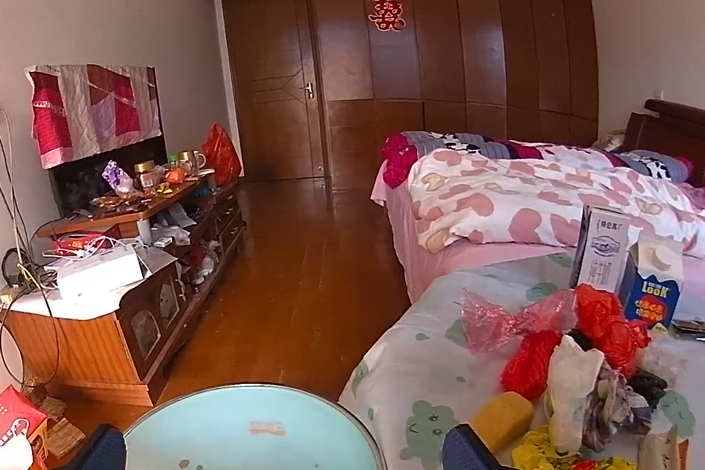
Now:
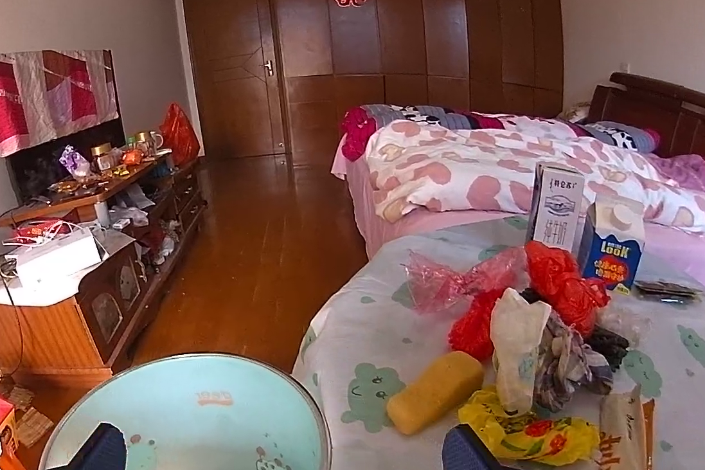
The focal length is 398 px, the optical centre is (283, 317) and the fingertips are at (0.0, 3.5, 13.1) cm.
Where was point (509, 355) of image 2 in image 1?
[565, 400]
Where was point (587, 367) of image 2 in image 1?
[629, 409]
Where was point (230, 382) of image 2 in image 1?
[283, 412]
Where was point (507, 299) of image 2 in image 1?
[564, 346]
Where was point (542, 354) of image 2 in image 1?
[589, 396]
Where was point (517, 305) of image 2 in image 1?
[573, 352]
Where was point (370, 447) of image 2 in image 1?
out of view
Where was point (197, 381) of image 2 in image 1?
[251, 410]
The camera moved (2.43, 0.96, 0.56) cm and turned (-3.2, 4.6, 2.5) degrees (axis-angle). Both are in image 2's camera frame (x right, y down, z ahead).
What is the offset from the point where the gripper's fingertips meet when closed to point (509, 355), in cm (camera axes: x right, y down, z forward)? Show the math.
In image 1: (565, 400)
Lens distortion: too large to triangulate
Depth ≈ 19.0 cm
Right of the camera ≈ 12.3 cm
Down from the camera ≈ 2.0 cm
From the fingertips = (right, down, depth) − fingertips = (12.3, 2.0, 19.0) − (0.0, 3.5, 13.1) = (12.3, -1.5, 5.9) cm
If I closed now, would that point be between the fingertips? no
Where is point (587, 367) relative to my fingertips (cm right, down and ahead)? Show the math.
In image 1: (629, 409)
Lens distortion: too large to triangulate
Depth ≈ 23.1 cm
Right of the camera ≈ 22.7 cm
Down from the camera ≈ 3.7 cm
From the fingertips = (right, down, depth) − fingertips = (22.7, 3.7, 23.1) − (0.0, 3.5, 13.1) = (22.7, 0.2, 10.0) cm
If I closed now, would that point be between the fingertips? no
